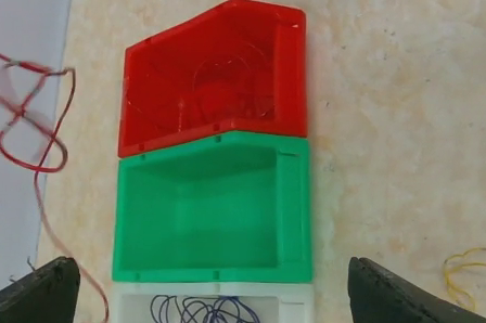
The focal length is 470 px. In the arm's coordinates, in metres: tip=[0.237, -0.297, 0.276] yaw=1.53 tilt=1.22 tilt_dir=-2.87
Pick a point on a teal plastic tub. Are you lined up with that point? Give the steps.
Teal plastic tub: pixel (212, 224)
Where the gripper would land if lowered vertically: (442, 298)
Offset right in the picture ~ -0.207 m
Offset up in the picture ~ 0.079 m
Picture right, in the arm's axes = (cos(yaw), sin(yaw)) = (cos(1.53), sin(1.53)) = (0.041, 0.999)
Picture up, in the arm's axes = (-sin(yaw), cos(yaw)) = (-0.999, 0.041)
Move = offset right * picture right + offset up * picture up = -0.207 * (0.041, 0.999) + 0.079 * (-0.999, 0.041) = (-0.087, -0.204) m
New position = tip + move = (0.237, -0.297) + (-0.087, -0.204) = (0.150, -0.501) m
Length of the move = sqrt((-0.087)**2 + (-0.204)**2) = 0.222 m
Lined up (within 0.02 m)? 0.222 >= 0.02, so no
